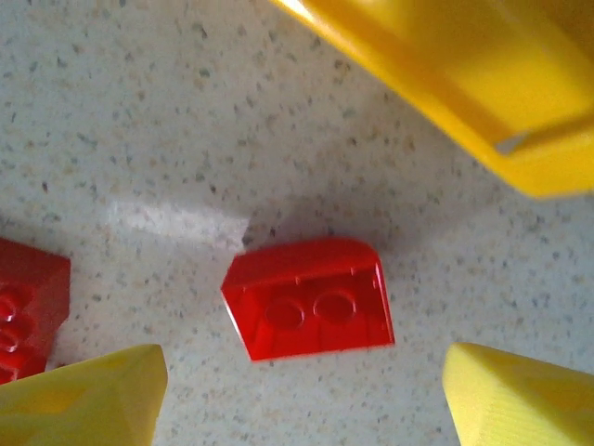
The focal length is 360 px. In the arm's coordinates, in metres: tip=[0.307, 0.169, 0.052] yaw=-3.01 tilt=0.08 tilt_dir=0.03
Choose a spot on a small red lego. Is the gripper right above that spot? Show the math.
Small red lego: at (306, 297)
Where the gripper would land: (308, 310)
Error right in the image ≈ 0.000 m
Error up in the image ≈ 0.004 m
Image right, in the arm's axes = (cos(yaw), sin(yaw)) = (cos(-3.01), sin(-3.01)) = (-0.991, -0.131)
Image up, in the arm's axes = (-sin(yaw), cos(yaw)) = (0.131, -0.991)
Move = error right * image right + error up * image up = 0.000 * (-0.991, -0.131) + 0.004 * (0.131, -0.991) = (0.001, -0.004) m
New position = tip + move = (0.307, 0.169) + (0.001, -0.004) = (0.308, 0.165) m
Length of the move = sqrt(0.001^2 + (-0.004)^2) = 0.004 m
Lined up (within 0.02 m)? 0.004 < 0.02, so yes
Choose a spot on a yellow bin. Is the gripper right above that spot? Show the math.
Yellow bin: at (497, 70)
Where the gripper would land: (308, 310)
Error right in the image ≈ 0.033 m
Error up in the image ≈ 0.069 m
Image right, in the arm's axes = (cos(yaw), sin(yaw)) = (cos(-3.01), sin(-3.01)) = (-0.991, -0.131)
Image up, in the arm's axes = (-sin(yaw), cos(yaw)) = (0.131, -0.991)
Move = error right * image right + error up * image up = 0.033 * (-0.991, -0.131) + 0.069 * (0.131, -0.991) = (-0.024, -0.073) m
New position = tip + move = (0.307, 0.169) + (-0.024, -0.073) = (0.283, 0.096) m
Length of the move = sqrt((-0.024)^2 + (-0.073)^2) = 0.077 m
Lined up (within 0.02 m)? 0.077 >= 0.02, so no
